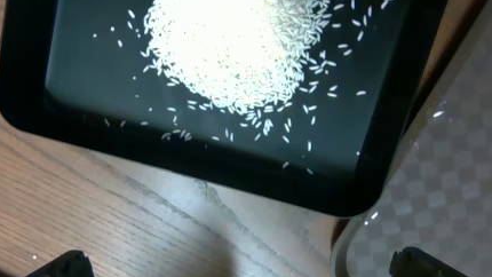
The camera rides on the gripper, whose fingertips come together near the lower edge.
the black tray at (69,93) L/R of the jaws: Left
fingertips to the black tray at (69,93) along approach axis: 203mm
